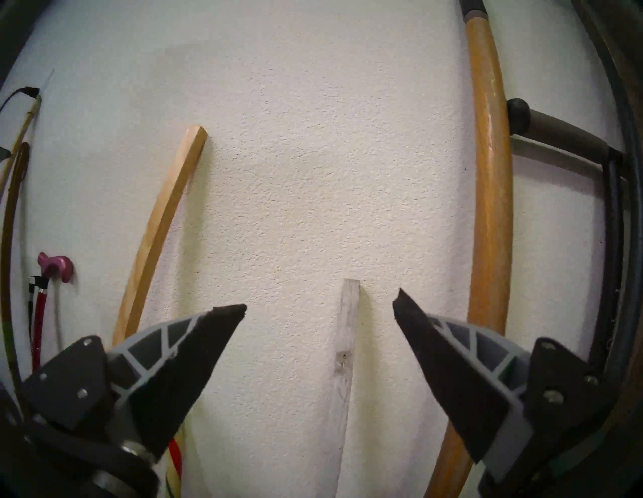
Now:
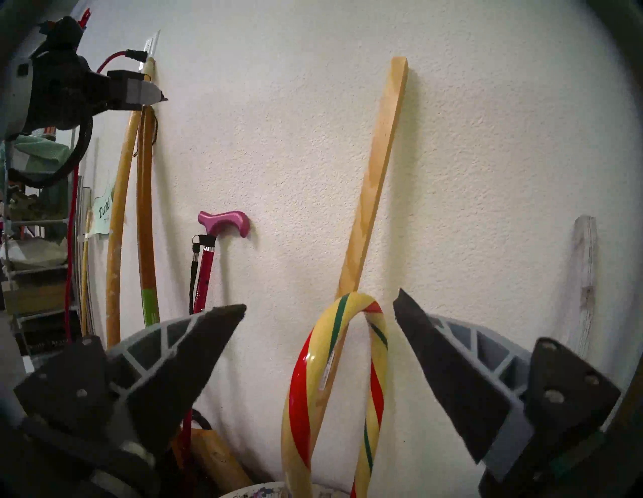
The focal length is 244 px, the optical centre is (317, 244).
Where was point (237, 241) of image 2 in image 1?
[63, 284]
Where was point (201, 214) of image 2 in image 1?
[40, 255]
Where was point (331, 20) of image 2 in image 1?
[160, 83]
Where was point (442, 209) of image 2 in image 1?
[221, 269]
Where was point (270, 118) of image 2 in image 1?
[98, 169]
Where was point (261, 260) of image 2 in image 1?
[80, 306]
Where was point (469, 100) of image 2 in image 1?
[252, 168]
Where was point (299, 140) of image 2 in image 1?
[115, 193]
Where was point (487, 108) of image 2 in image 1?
[266, 177]
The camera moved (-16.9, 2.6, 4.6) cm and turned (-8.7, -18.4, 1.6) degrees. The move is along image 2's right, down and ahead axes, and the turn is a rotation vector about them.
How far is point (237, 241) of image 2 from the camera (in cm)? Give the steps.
Match in image 1: (63, 284)
Lens distortion: too large to triangulate
Depth by eye ≈ 42.8 cm
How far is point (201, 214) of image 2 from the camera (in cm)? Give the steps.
Match in image 1: (40, 255)
Lens distortion: too large to triangulate
Depth by eye ≈ 43.5 cm
